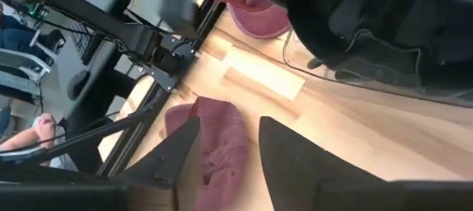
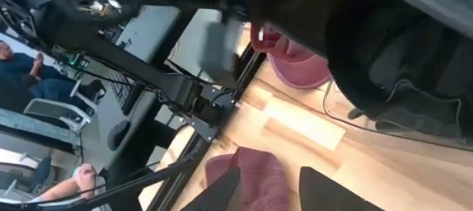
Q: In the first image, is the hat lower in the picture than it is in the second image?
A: no
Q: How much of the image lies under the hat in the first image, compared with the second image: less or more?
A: more
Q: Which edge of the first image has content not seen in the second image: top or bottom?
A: bottom
